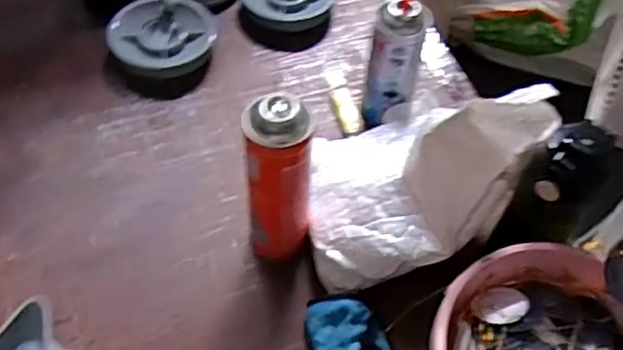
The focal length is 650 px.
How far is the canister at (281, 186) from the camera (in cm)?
65.3
